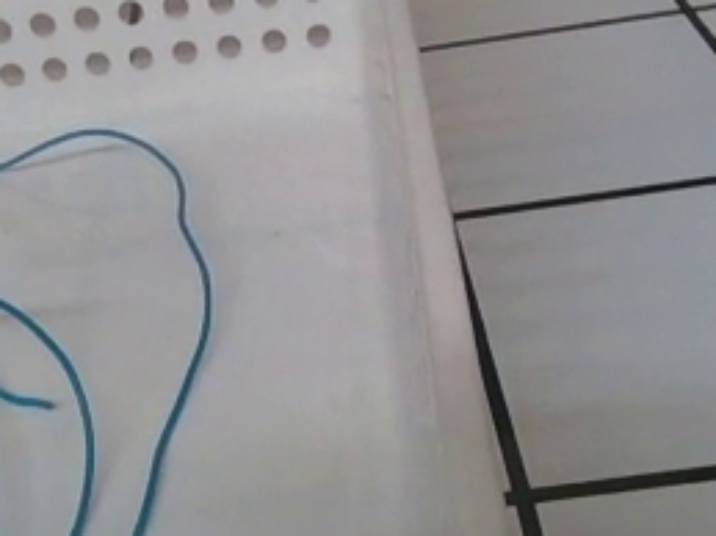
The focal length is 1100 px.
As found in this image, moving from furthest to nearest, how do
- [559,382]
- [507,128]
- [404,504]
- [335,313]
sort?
[507,128] > [335,313] > [559,382] > [404,504]

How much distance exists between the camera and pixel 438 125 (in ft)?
1.136

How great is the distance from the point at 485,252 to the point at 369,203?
3.8 centimetres

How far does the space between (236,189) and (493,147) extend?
0.078m

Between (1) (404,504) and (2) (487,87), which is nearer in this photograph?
(1) (404,504)

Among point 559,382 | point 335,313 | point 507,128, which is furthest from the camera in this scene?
point 507,128

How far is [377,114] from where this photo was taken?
323mm

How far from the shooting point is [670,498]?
226mm

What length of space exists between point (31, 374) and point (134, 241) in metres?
0.055

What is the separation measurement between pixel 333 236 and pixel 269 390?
0.196ft

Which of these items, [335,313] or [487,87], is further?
[487,87]

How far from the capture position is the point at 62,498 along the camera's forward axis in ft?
0.774

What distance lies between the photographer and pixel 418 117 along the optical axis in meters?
0.193

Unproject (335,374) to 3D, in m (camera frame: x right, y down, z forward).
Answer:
(-0.006, 0.025, 0.259)

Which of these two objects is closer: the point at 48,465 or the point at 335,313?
the point at 48,465

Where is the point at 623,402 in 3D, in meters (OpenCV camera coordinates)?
(0.058, 0.030, 0.248)

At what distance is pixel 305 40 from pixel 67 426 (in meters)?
0.156

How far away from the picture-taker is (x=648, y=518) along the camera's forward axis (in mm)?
223

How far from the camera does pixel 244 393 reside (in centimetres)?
25.7

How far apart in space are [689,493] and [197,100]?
20.2 cm

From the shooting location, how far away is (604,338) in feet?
0.868

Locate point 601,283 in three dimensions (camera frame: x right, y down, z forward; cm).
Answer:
(6.1, 0.4, 28.1)

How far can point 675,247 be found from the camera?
28.9 centimetres
